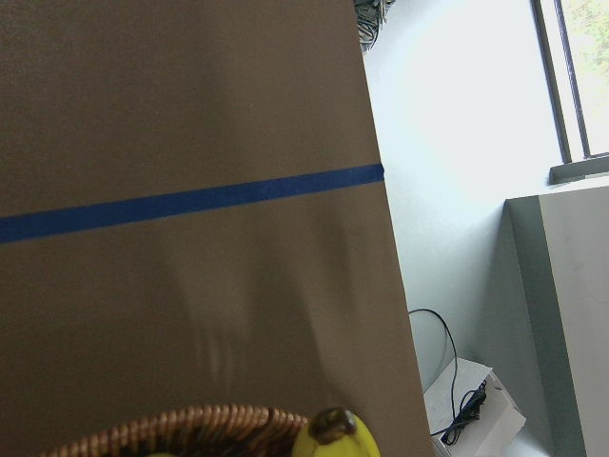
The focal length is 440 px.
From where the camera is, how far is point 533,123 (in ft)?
4.454

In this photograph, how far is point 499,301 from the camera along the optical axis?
1252 mm

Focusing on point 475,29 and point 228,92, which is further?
point 475,29

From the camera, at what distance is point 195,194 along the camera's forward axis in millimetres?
206

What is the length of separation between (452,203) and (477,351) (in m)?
0.415

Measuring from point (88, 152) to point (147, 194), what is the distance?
0.097ft

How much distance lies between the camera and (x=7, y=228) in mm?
175

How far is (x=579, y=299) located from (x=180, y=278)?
1253 millimetres

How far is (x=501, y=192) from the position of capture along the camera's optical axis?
128.3 cm

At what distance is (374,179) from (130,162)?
0.128 meters

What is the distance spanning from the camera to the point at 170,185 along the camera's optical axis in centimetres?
20.2

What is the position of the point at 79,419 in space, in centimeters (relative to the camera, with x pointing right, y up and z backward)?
(-9.4, -8.0, -18.2)

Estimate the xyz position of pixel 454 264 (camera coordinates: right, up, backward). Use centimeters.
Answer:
(40.7, -10.1, -119.3)

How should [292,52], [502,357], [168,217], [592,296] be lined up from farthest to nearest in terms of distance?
[502,357], [592,296], [292,52], [168,217]

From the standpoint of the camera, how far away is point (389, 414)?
0.244m

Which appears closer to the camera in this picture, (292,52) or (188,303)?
(188,303)

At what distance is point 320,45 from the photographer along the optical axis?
237 millimetres

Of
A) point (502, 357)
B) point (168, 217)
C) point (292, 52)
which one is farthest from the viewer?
point (502, 357)

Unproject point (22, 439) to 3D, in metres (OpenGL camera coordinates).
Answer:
(-0.112, -0.084, -0.173)

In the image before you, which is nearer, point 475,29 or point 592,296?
point 592,296

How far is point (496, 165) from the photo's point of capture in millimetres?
1280

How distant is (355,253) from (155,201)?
0.351 ft

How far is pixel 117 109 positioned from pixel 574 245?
1248 millimetres
